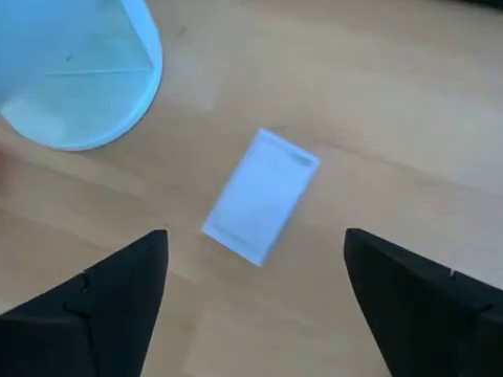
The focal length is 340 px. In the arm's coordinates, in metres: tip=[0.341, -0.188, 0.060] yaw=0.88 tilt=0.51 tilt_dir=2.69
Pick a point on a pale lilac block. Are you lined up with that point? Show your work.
Pale lilac block: at (260, 196)
Spot straight below the gripper: (265, 240)
Error right in the picture: about -0.001 m
Error up in the picture: about 0.022 m
Picture right, in the arm's axes = (cos(yaw), sin(yaw)) = (cos(0.88), sin(0.88)) = (0.637, 0.771)
Picture up, in the arm's axes = (-sin(yaw), cos(yaw)) = (-0.771, 0.637)
Move = error right * picture right + error up * picture up = -0.001 * (0.637, 0.771) + 0.022 * (-0.771, 0.637) = (-0.018, 0.013) m
Target = tip + move = (0.341, -0.188) + (-0.018, 0.013) = (0.323, -0.175) m
Length of the move = sqrt((-0.018)^2 + 0.013^2) = 0.022 m
Lined up (within 0.02 m)? 0.022 >= 0.02, so no
